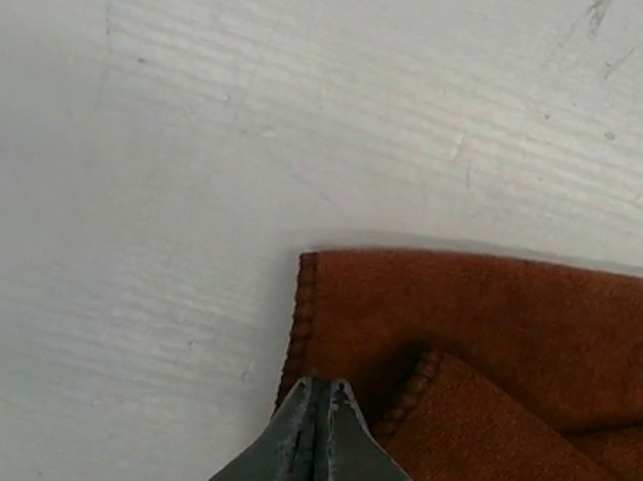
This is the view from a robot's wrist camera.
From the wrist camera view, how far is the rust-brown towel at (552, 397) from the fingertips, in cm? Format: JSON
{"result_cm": 7.2}
